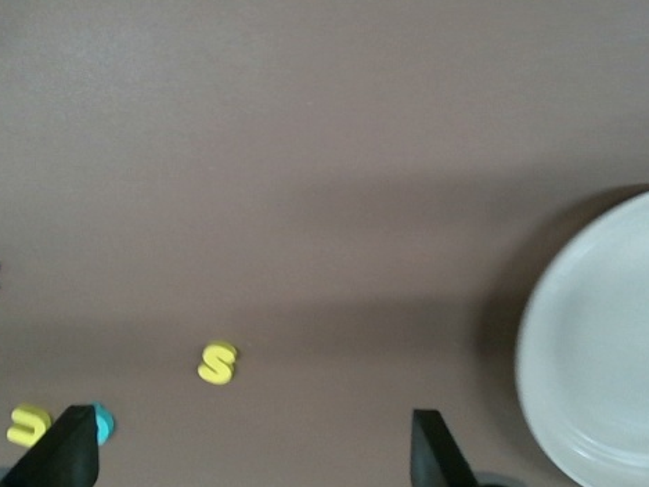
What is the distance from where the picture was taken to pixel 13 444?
349 millimetres

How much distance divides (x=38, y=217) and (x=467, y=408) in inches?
11.40

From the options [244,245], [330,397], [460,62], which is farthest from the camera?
[330,397]

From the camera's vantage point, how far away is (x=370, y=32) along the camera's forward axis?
0.291m

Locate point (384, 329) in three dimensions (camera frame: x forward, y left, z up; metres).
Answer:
(0.331, -0.036, -0.053)

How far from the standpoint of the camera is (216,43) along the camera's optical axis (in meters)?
0.292

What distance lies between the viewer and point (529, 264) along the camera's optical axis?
322 mm

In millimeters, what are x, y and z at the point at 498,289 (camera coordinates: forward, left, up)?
(325, -103, -27)

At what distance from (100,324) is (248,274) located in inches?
3.94

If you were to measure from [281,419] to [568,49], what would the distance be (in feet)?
0.905

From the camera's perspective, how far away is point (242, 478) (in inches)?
13.97

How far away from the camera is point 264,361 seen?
0.336 m

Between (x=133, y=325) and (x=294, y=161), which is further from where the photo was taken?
(x=133, y=325)

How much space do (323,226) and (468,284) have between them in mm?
93

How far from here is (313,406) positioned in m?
0.343

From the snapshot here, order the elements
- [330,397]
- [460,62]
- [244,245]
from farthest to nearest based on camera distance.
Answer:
1. [330,397]
2. [244,245]
3. [460,62]

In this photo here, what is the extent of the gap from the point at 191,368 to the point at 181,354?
0.43 inches

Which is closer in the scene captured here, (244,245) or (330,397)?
(244,245)

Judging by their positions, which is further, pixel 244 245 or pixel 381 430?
pixel 381 430

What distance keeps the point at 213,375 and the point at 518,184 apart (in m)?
0.214

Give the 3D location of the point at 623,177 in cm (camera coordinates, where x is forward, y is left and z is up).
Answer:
(31.0, -16.9, 3.7)

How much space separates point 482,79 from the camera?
0.297 m

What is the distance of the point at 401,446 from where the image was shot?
34.9cm
